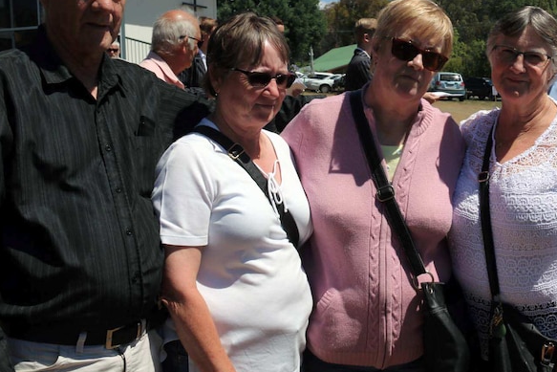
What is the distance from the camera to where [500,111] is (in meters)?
2.37

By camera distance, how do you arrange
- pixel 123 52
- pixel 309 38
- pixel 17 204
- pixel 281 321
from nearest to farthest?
pixel 17 204
pixel 281 321
pixel 123 52
pixel 309 38

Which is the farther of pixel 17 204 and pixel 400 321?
pixel 400 321

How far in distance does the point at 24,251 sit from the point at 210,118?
0.74 meters

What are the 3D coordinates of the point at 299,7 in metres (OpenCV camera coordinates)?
(1.09, -9.18, 30.46)

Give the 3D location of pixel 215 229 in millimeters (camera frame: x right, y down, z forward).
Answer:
(-194, 136, 1875)

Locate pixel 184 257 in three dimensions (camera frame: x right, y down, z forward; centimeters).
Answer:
(-28, 22, 184)

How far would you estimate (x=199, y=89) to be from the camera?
5141 mm

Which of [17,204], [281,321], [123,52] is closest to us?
[17,204]

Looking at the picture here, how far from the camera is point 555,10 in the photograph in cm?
5084

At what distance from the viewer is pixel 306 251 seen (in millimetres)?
2255

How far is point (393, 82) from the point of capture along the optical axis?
86.3 inches

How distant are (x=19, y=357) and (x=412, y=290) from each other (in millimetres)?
1265

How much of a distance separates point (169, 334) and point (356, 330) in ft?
2.12

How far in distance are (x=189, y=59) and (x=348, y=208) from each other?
295cm

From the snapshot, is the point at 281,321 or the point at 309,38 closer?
the point at 281,321

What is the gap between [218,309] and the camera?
1.90m

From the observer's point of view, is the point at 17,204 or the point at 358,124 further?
the point at 358,124

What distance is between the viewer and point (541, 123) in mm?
2201

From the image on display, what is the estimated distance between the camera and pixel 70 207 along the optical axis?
170 cm

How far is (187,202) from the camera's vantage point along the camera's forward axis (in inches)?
72.2

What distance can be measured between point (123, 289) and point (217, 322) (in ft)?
1.06

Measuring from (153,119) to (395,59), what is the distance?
2.95 feet
